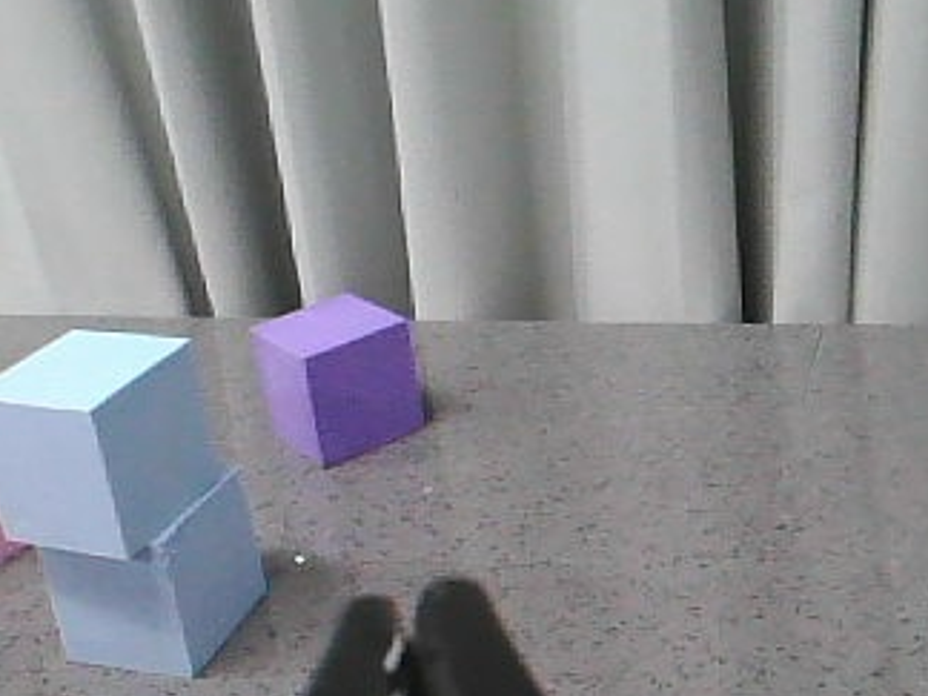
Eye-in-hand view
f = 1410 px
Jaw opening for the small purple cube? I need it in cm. 7.8
